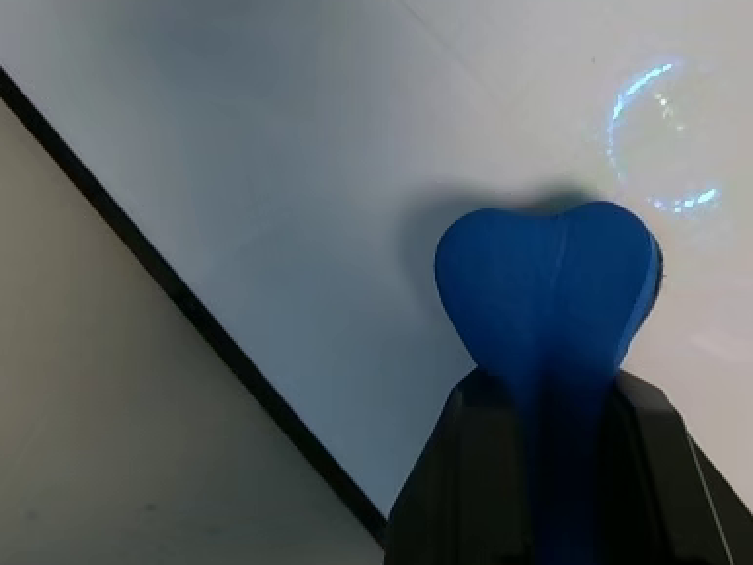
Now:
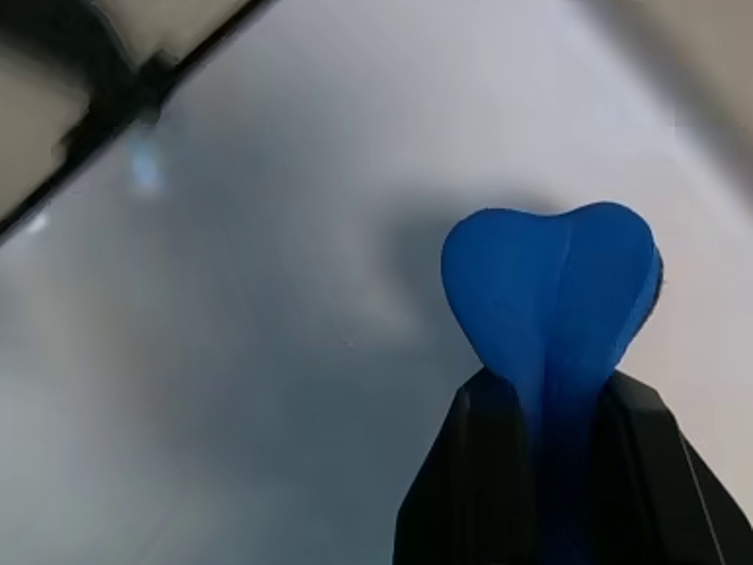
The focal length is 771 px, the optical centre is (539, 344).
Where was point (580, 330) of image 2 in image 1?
moved
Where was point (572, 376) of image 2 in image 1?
moved
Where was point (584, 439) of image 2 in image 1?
moved
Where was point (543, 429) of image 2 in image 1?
moved
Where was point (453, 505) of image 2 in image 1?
on the gripper
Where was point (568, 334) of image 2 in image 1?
moved
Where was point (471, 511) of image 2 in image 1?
on the gripper
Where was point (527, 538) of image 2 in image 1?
on the gripper
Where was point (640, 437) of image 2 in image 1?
on the gripper
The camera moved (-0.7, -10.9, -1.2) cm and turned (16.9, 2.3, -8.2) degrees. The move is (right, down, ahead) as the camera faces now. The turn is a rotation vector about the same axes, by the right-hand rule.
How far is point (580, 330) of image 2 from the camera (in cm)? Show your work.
Same point in image 1: it moved, so can't triangulate
Depth ≈ 12.8 cm
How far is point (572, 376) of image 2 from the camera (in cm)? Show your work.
Same point in image 1: it moved, so can't triangulate
Depth ≈ 12.6 cm
